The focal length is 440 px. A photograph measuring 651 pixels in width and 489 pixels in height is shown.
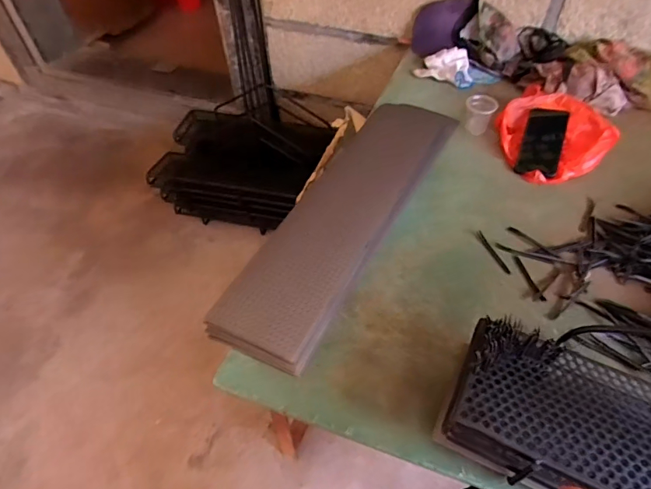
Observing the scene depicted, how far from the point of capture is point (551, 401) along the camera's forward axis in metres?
0.455

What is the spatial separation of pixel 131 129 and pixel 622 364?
69.65 inches

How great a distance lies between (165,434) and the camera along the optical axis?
42.58 inches

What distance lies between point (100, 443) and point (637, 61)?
57.68 inches

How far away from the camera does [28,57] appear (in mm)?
1804

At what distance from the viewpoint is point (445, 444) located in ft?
1.656

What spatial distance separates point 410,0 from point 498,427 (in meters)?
1.028

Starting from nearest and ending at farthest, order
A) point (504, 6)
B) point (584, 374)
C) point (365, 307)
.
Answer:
point (584, 374)
point (365, 307)
point (504, 6)

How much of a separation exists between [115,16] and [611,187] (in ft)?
6.947

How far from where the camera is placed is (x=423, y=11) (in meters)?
1.090

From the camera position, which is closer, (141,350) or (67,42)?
(141,350)

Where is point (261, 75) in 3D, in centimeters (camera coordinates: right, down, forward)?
(-19.2, -51.8, 136.0)

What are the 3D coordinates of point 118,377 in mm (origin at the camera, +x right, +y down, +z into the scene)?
(-537, 347, 1184)

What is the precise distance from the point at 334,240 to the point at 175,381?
27.57 inches

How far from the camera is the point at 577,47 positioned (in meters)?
0.925

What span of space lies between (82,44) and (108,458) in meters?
1.723

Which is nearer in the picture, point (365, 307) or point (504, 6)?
point (365, 307)

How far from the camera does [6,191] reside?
5.486ft

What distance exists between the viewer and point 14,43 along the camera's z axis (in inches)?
69.60

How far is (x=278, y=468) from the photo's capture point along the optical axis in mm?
1023

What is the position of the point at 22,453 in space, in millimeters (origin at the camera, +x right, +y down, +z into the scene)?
(-720, 499, 1097)

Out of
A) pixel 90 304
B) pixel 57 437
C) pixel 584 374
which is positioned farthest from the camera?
pixel 90 304

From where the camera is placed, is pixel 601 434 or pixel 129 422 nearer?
pixel 601 434
